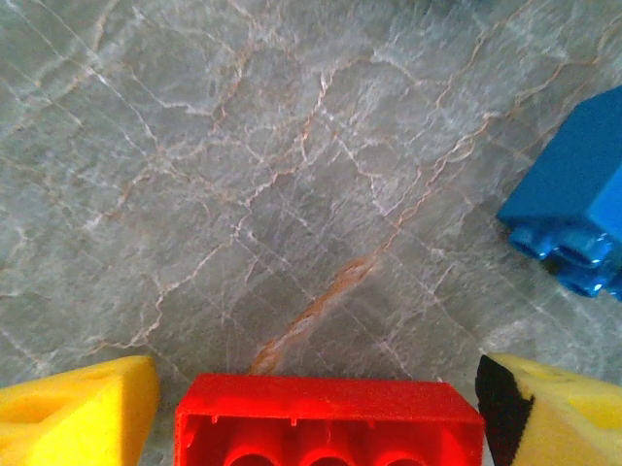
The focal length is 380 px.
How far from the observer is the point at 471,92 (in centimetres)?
10.1

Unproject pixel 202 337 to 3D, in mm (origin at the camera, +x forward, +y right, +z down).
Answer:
(99, -27, 27)

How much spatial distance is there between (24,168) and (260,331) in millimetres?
73

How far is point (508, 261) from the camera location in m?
0.102

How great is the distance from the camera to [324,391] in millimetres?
88

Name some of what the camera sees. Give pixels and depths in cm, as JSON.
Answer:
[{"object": "red lego", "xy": [328, 425], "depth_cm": 8.4}]

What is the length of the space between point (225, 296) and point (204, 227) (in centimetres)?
1.9

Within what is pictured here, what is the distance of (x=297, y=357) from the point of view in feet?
0.329

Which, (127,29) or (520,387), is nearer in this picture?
(520,387)

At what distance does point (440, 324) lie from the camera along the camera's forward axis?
4.00 inches

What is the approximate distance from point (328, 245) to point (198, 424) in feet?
0.168

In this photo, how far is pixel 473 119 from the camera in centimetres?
10.1

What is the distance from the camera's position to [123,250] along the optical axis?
0.098 m

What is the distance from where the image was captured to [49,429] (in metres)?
0.061

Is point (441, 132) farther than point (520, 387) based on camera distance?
Yes

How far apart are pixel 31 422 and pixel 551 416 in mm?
94

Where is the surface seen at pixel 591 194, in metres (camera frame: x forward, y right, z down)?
(0.073, 0.055, -0.008)
